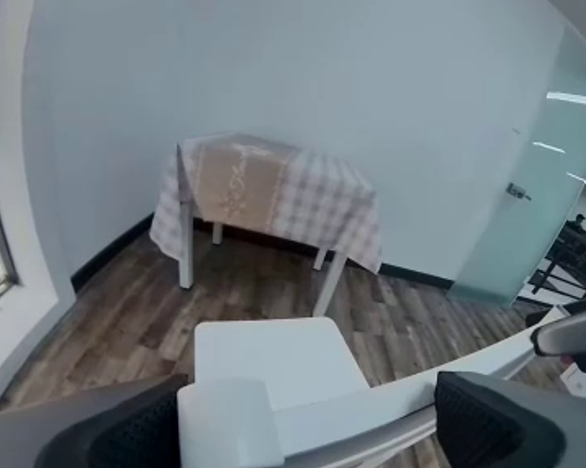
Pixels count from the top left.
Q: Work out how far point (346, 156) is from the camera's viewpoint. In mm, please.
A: 1529 millimeters.
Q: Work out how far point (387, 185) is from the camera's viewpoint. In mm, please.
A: 1590 millimeters.
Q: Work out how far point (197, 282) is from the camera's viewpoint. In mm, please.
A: 1336 millimeters.
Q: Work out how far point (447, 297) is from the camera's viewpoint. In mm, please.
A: 1805 millimeters.
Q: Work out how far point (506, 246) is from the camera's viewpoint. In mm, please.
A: 1587 millimeters.
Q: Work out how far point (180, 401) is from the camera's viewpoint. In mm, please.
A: 71 millimeters.
